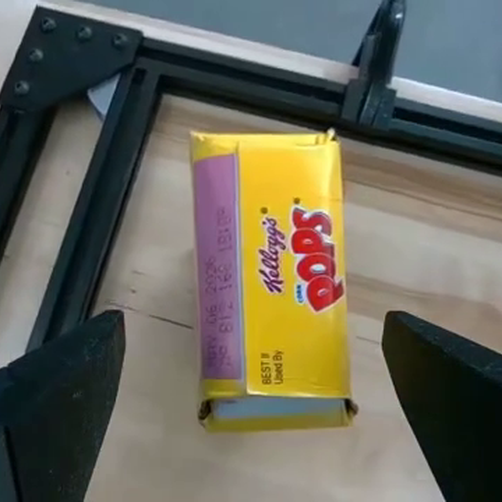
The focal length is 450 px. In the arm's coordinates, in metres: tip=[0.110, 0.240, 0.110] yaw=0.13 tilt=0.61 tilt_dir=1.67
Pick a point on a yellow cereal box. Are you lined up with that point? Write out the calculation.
Yellow cereal box: pixel (274, 279)
Where the gripper would land if lowered straight down: (260, 333)
Error right in the picture ≈ 0.004 m
Error up in the picture ≈ 0.012 m
Picture right, in the arm's axes = (cos(yaw), sin(yaw)) = (cos(0.13), sin(0.13)) = (0.992, 0.130)
Picture up, in the arm's axes = (-sin(yaw), cos(yaw)) = (-0.130, 0.992)
Move = error right × picture right + error up × picture up = 0.004 × (0.992, 0.130) + 0.012 × (-0.130, 0.992) = (0.002, 0.012) m
Target = tip + move = (0.110, 0.240) + (0.002, 0.012) = (0.112, 0.252) m
Length of the move = √(0.002² + 0.012²) = 0.012 m
Lined up (within 0.02 m)? 0.012 < 0.02, so yes
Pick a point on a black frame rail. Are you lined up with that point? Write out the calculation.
Black frame rail: pixel (105, 209)
Where the gripper would land if lowered straight down: (260, 333)
Error right in the picture ≈ -0.066 m
Error up in the picture ≈ 0.072 m
Picture right, in the arm's axes = (cos(yaw), sin(yaw)) = (cos(0.13), sin(0.13)) = (0.992, 0.130)
Picture up, in the arm's axes = (-sin(yaw), cos(yaw)) = (-0.130, 0.992)
Move = error right × picture right + error up × picture up = -0.066 × (0.992, 0.130) + 0.072 × (-0.130, 0.992) = (-0.075, 0.063) m
Target = tip + move = (0.110, 0.240) + (-0.075, 0.063) = (0.035, 0.303) m
Length of the move = √((-0.075)² + 0.063²) = 0.098 m
Lined up (within 0.02 m)? 0.098 ≥ 0.02, so no
